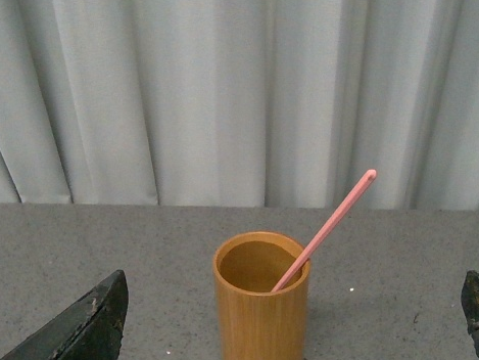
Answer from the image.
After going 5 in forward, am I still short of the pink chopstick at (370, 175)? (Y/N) Y
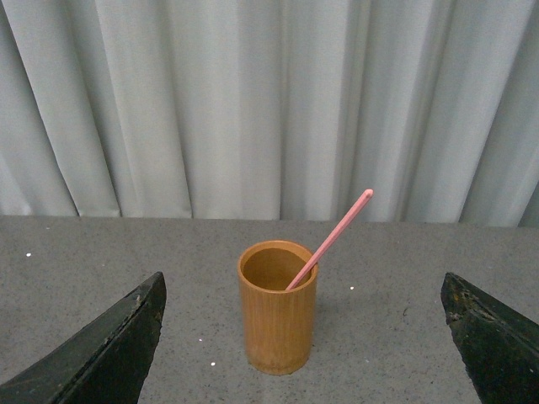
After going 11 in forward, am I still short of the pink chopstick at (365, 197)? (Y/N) N
